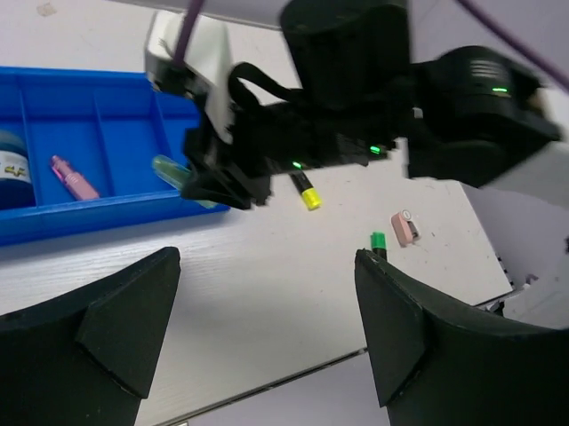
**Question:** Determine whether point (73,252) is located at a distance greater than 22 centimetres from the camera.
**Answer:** Yes

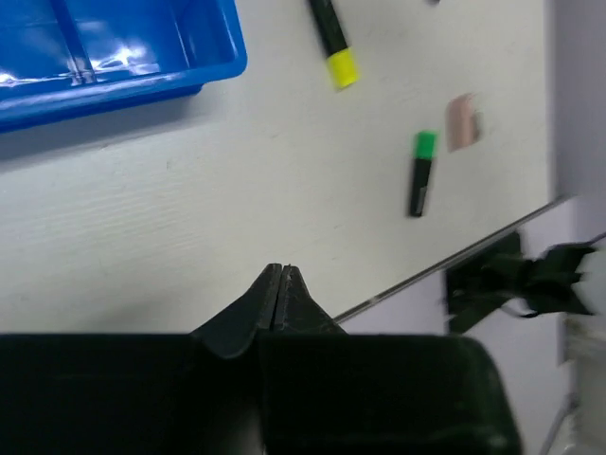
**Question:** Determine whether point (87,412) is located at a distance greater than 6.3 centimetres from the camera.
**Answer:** No

